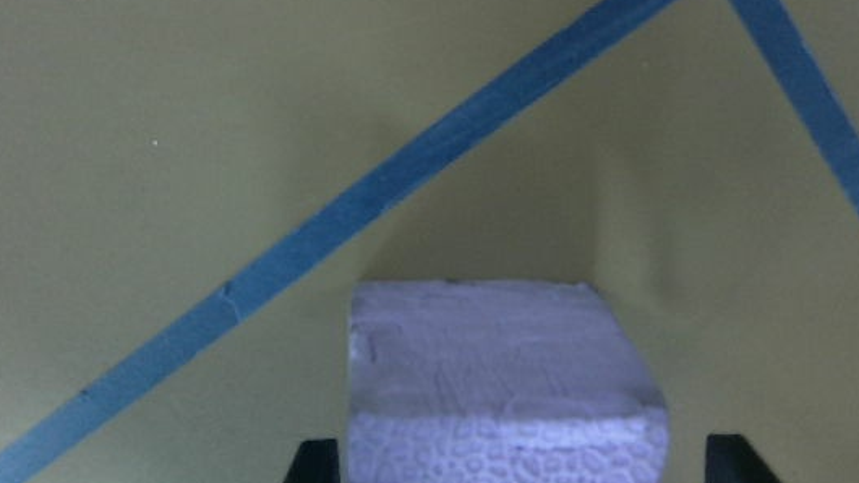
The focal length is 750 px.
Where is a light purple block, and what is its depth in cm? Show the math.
Pixel: (508, 435)
Edge pixels: (349, 433), (666, 433)
Apparent size = 666 − 349 = 317 px
True size ≈ 5.3 cm
Distance from the camera = focal length × true size / apparent size = 750 × 5.3 / 317 = 12.5 cm
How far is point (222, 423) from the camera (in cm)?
19.0
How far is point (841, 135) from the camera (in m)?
0.183
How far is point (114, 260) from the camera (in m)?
0.178
